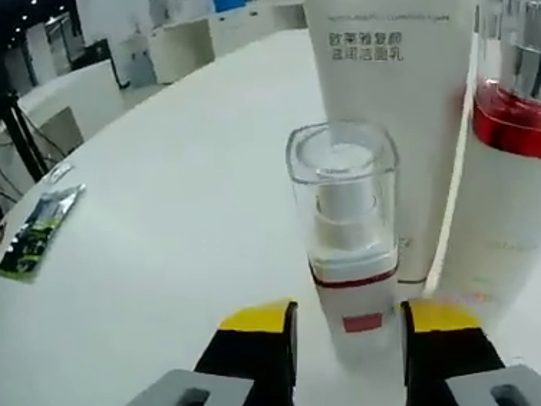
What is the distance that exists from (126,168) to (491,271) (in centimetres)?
39.1

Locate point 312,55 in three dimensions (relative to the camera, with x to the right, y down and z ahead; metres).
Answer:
(0.076, -0.309, 0.580)

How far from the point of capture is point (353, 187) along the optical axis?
2.88 inches

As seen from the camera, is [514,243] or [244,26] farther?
[244,26]

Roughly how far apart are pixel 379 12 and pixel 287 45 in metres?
0.726

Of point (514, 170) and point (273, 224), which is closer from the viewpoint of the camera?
point (514, 170)

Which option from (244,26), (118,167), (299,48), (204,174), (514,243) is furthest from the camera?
(244,26)

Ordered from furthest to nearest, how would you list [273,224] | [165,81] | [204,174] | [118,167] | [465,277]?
[165,81]
[118,167]
[204,174]
[273,224]
[465,277]

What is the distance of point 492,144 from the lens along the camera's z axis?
0.203 ft

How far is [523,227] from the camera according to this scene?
0.067 m

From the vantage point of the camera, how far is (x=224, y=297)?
0.624 ft

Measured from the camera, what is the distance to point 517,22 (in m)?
0.046

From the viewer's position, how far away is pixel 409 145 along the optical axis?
0.285 ft

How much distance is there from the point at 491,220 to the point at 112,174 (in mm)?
405

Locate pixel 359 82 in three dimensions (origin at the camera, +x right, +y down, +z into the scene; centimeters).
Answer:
(2.5, -3.6, 8.2)

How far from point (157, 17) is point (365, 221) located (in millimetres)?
4066

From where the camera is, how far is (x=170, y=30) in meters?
3.059

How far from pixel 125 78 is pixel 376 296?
15.796 ft

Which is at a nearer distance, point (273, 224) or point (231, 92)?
point (273, 224)

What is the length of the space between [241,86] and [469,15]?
479 mm

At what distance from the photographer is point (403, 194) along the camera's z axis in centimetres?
10.0

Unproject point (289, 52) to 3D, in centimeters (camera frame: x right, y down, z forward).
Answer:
(3.0, -34.1, 63.3)

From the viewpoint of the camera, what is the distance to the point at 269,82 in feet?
1.588
